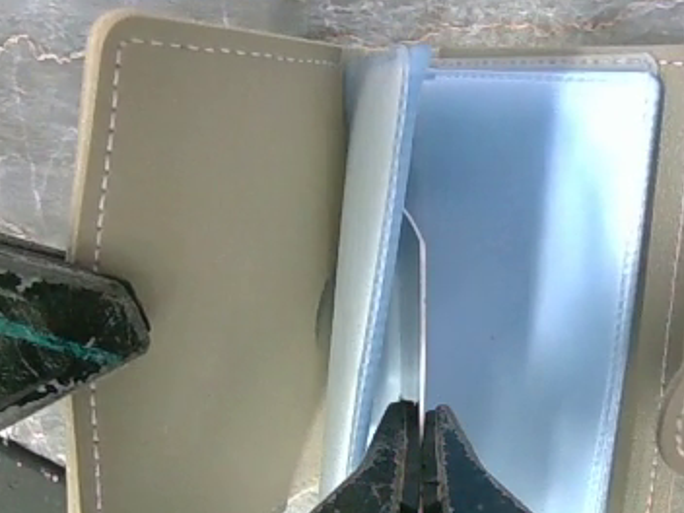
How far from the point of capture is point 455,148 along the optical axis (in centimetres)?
15.6

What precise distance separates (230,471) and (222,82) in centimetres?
7.7

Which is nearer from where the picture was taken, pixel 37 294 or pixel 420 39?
pixel 37 294

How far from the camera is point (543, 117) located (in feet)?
0.479

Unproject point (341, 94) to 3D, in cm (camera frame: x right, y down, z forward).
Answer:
(0.0, -3.3, 16.0)

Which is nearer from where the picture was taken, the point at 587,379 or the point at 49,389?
the point at 49,389

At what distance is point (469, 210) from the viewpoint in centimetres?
15.5

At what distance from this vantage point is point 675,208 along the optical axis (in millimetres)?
136

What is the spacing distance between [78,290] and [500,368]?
83mm

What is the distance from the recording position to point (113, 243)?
4.77 inches

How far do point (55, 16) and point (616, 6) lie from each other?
0.141 meters

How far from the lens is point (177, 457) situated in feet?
0.466

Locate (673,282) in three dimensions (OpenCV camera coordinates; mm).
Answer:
(62, 5, 137)

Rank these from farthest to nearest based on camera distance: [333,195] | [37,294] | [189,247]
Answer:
1. [333,195]
2. [189,247]
3. [37,294]

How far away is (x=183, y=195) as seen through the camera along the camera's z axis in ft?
0.425

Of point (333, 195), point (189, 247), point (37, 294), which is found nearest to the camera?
point (37, 294)

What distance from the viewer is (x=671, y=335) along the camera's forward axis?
0.455ft

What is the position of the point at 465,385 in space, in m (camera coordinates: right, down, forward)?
(0.026, 0.027, 0.158)

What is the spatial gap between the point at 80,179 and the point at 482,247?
0.077m

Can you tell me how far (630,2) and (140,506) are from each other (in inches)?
5.20

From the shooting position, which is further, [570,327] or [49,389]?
[570,327]

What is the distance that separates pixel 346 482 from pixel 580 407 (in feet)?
0.214

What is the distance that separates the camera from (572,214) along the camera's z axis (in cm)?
14.4
